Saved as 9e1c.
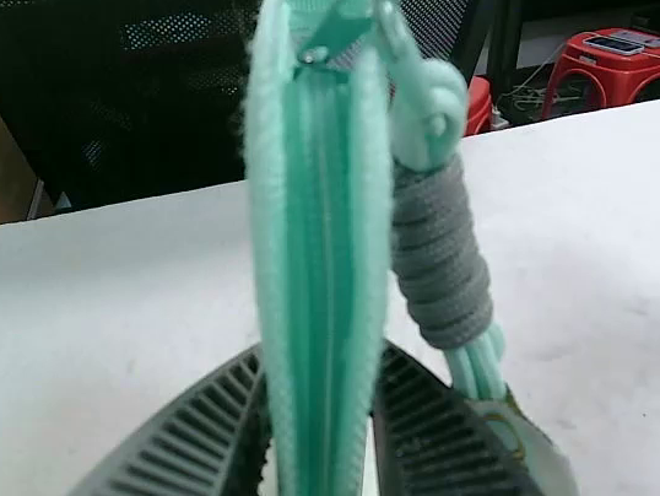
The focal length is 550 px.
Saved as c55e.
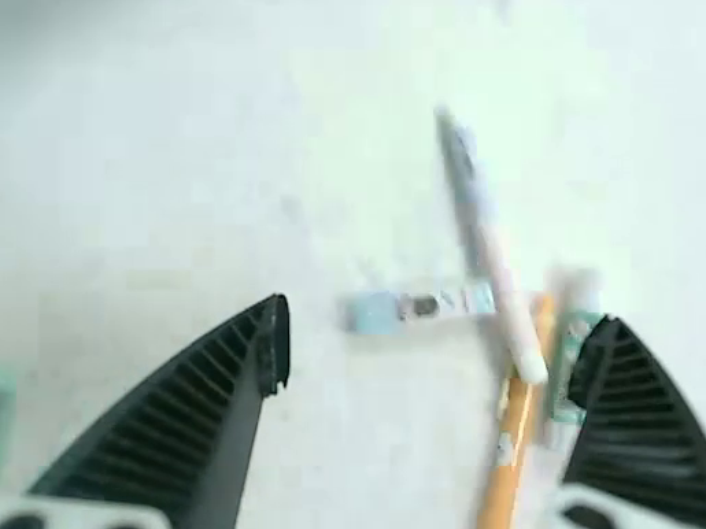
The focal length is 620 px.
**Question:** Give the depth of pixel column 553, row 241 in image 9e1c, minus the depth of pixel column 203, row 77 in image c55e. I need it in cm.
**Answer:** 8.3cm

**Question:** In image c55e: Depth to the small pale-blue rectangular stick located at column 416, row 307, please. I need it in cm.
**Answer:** roughly 26.6cm

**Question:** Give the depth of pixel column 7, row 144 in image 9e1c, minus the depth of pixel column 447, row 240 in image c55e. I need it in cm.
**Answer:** 103.8cm

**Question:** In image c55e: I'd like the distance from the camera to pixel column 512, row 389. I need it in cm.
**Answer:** roughly 26.1cm

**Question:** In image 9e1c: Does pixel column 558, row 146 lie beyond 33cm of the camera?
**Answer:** yes

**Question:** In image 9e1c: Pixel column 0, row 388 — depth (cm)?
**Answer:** roughly 31.9cm

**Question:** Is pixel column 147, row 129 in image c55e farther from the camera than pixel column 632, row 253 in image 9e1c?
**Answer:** no

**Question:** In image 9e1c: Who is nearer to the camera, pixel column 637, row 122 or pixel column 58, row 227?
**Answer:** pixel column 58, row 227

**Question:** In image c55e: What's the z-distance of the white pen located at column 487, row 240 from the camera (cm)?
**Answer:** roughly 27.2cm

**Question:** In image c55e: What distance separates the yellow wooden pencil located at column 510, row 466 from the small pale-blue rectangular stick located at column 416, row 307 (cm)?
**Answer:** roughly 7.3cm

